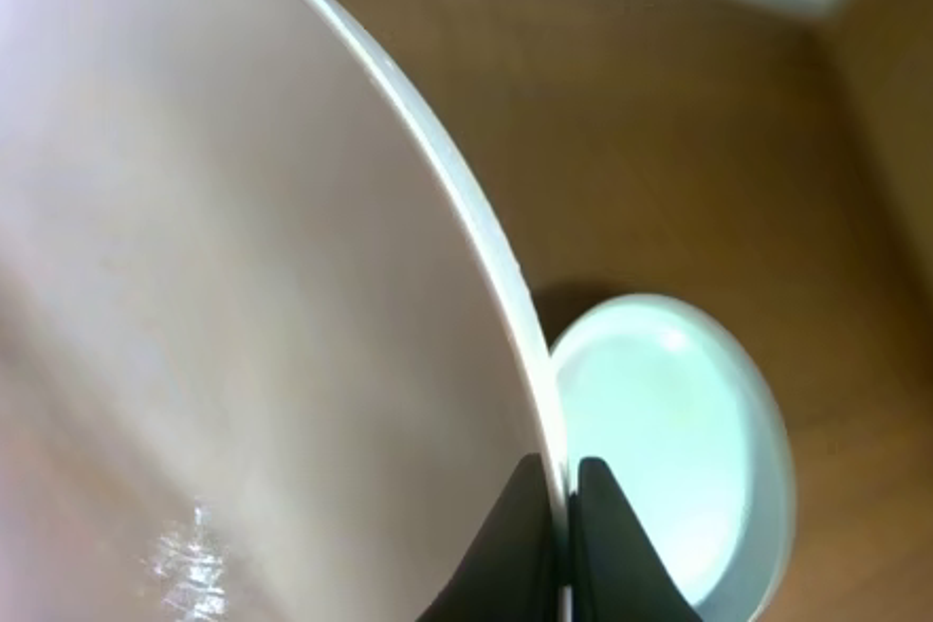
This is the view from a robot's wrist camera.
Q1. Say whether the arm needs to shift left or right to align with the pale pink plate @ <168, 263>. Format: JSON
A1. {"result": "left"}

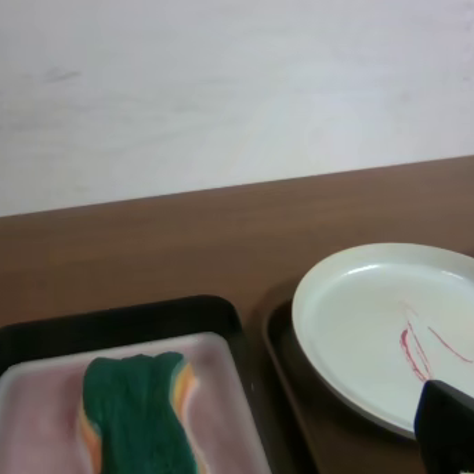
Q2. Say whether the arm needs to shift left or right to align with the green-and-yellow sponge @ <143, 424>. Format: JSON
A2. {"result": "left"}

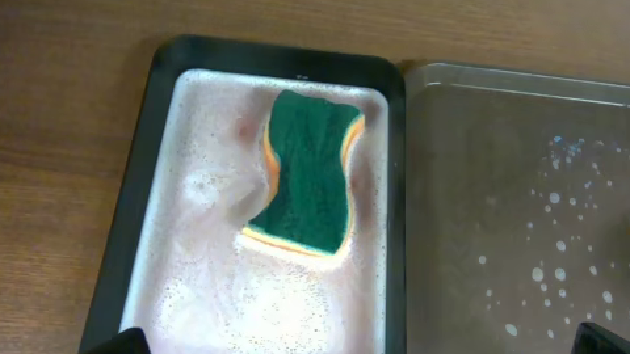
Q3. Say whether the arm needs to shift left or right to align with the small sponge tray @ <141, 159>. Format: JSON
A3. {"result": "left"}

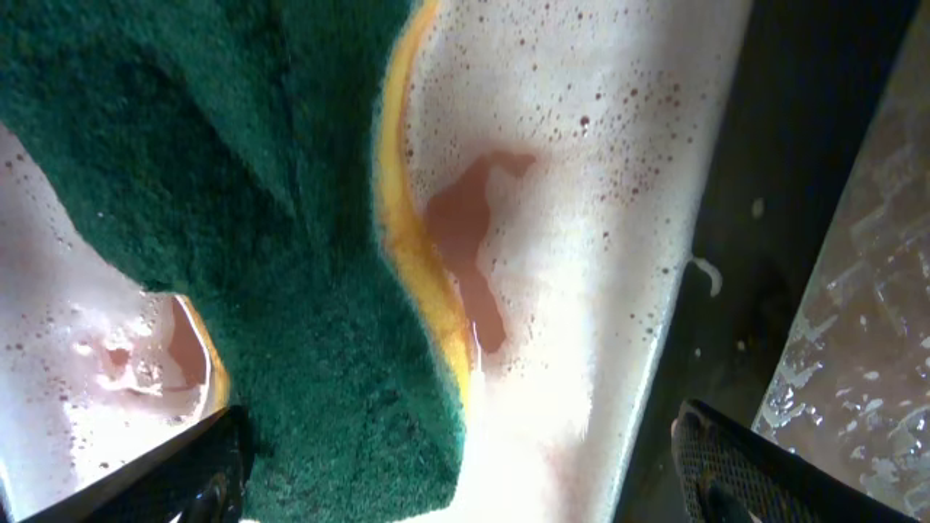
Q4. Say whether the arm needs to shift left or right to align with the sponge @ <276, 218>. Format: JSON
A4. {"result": "left"}

